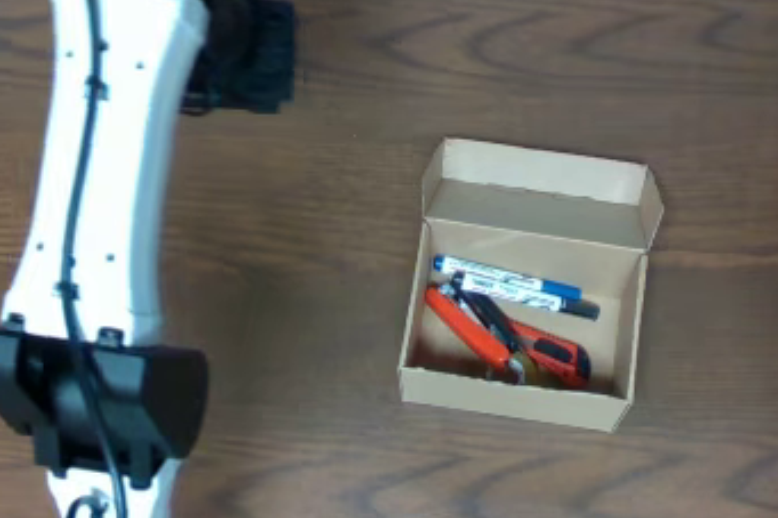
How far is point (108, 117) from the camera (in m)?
0.50
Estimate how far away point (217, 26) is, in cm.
59.8
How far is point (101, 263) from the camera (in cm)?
50.2
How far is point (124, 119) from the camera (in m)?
0.50
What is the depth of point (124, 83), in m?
0.50
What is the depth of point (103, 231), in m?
0.50
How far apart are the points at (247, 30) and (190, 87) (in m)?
0.06
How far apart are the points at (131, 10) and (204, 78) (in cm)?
16.2
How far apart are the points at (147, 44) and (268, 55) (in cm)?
18.6
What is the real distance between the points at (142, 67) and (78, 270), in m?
0.10
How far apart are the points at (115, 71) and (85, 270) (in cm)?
9.6
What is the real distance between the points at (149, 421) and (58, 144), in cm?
14.1
